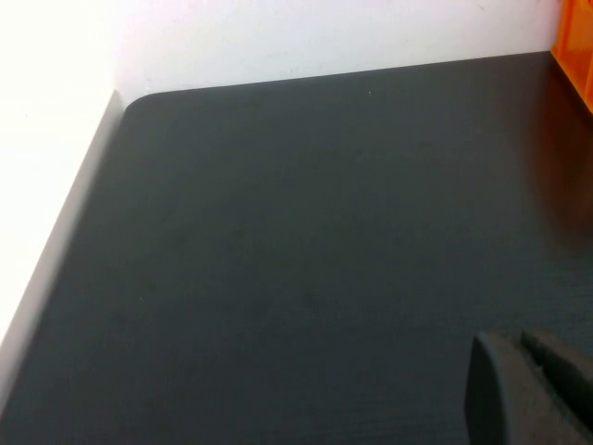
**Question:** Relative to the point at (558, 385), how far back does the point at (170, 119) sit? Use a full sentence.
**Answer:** How much farther the point at (170, 119) is than the point at (558, 385) from the camera: 44.9cm.

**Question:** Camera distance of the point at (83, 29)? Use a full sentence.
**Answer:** Relative to the camera, the point at (83, 29) sits at a depth of 55.2cm.

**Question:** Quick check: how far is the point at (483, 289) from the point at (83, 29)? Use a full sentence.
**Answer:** The direct distance between the point at (483, 289) and the point at (83, 29) works out to 44.8cm.

